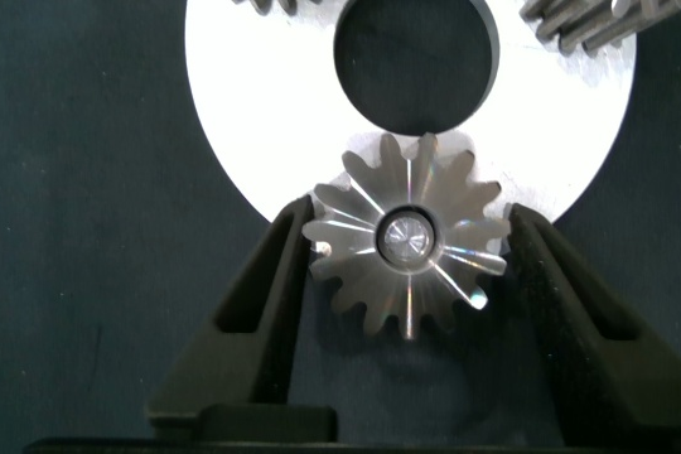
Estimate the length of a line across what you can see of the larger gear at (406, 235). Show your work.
True size ≈ 4.7 cm
Endpoints: (382, 137), (426, 313)
Apparent size = sqrt((426 - 382)^2 + (313 - 137)^2) = 181 px
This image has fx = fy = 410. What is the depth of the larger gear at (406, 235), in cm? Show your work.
Depth = focal length * true size / apparent size = 410 * 4.7 / 181 = 10.6 cm
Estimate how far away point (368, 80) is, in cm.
12.9
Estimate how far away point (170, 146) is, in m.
0.129
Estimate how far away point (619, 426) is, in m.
0.066
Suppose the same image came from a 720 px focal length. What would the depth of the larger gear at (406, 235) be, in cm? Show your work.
Depth = focal length * true size / apparent size = 720 * 4.7 / 181 = 18.7 cm
